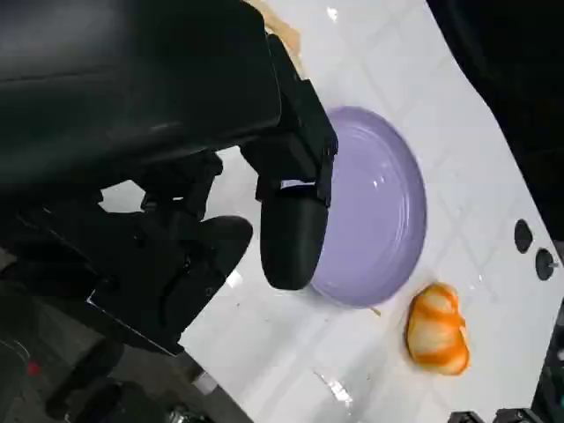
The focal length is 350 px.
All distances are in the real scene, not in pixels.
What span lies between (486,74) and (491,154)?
351 mm

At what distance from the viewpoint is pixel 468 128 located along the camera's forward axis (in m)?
0.524

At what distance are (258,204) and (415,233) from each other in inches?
7.95

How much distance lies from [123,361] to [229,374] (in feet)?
1.966

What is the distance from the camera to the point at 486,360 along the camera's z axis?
504mm

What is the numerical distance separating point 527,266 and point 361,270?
1.341 feet

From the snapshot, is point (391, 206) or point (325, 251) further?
point (391, 206)

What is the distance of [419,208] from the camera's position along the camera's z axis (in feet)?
1.345

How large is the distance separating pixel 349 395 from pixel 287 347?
9.8 cm

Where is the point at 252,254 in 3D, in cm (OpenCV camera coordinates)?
(-3.0, 3.7, 31.0)

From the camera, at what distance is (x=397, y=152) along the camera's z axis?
40.3 centimetres

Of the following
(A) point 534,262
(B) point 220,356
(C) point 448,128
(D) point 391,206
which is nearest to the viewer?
(B) point 220,356

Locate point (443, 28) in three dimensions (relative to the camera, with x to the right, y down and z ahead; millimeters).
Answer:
(359, -423, 785)

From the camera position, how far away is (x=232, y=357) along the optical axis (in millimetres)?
291

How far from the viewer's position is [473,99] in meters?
0.541

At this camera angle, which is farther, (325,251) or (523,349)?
(523,349)

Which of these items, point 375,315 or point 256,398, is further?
point 375,315

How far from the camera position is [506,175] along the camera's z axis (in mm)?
580

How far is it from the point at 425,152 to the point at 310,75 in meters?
0.198

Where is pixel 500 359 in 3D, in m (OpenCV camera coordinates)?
(0.327, 0.225, 0.526)

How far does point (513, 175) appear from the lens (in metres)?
0.594

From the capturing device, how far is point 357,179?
0.379 m

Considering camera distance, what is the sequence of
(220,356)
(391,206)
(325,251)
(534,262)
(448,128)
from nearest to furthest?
(220,356) → (325,251) → (391,206) → (448,128) → (534,262)
